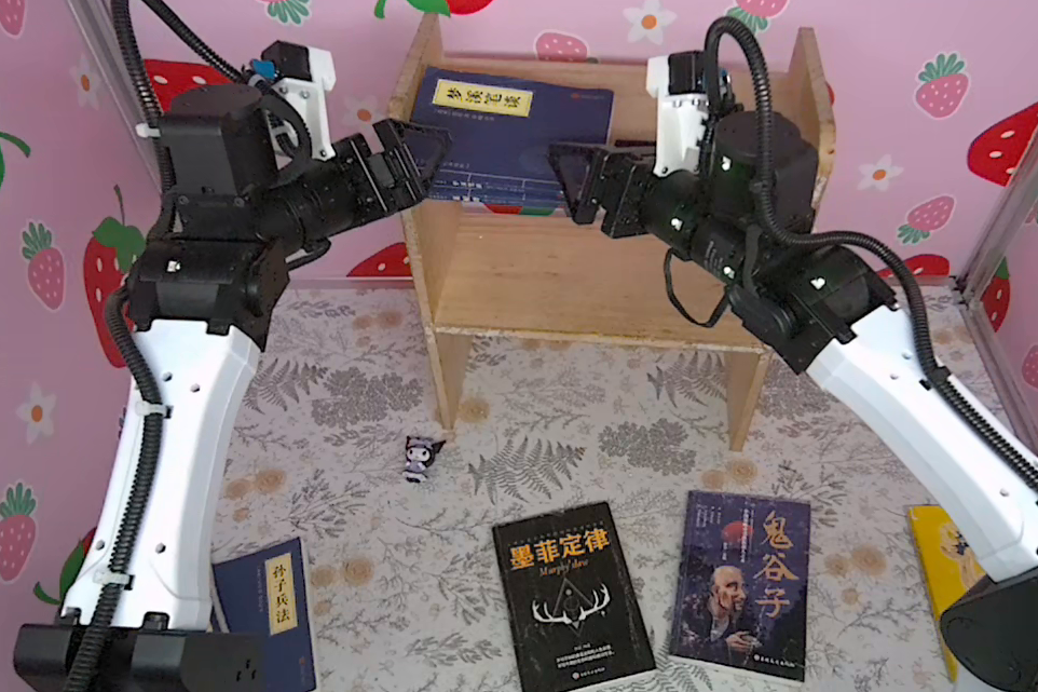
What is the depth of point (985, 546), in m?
0.490
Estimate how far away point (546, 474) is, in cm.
102.7
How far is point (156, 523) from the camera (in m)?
0.440
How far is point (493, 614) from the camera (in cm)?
90.6
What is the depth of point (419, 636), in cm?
89.0
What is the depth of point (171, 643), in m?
0.416
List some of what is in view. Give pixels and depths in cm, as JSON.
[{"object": "dark old man book", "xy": [741, 593], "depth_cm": 90.6}, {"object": "Kuromi toy figurine", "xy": [418, 455], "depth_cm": 100.9}, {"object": "black antler cover book", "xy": [574, 615], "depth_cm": 88.6}]
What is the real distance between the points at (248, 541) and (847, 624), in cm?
71.6
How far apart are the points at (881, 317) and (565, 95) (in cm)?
37.9
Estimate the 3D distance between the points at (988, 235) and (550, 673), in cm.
92.2
